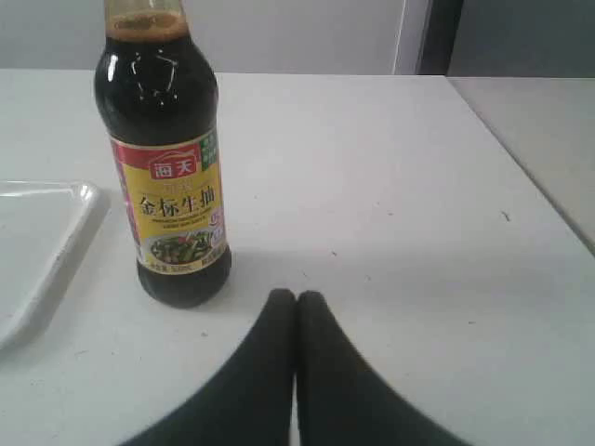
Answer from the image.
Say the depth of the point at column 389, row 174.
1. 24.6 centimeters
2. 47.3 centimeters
2

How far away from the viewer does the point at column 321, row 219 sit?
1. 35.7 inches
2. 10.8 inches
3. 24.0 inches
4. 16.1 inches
4

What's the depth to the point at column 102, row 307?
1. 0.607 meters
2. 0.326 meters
2

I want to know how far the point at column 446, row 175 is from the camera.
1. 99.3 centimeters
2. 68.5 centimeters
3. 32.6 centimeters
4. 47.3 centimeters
4

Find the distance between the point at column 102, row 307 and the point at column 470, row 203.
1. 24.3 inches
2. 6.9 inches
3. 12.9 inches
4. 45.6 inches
3

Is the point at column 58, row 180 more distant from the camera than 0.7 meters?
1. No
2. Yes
1

